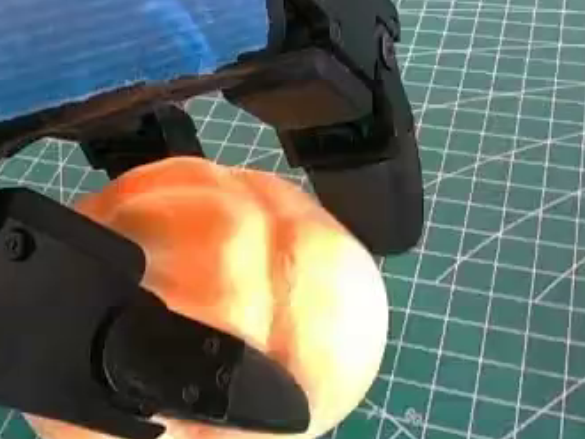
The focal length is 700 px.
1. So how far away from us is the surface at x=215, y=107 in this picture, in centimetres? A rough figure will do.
23 cm.
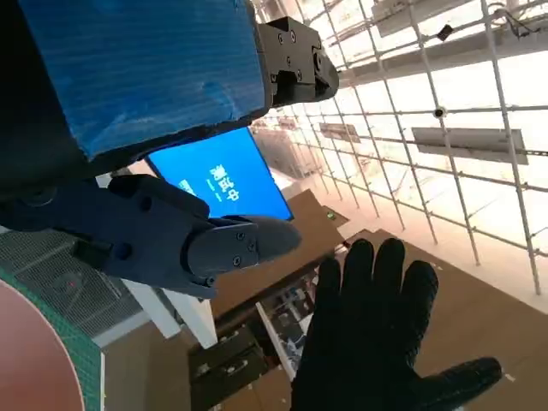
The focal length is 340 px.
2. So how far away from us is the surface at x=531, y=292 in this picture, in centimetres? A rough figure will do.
272 cm.
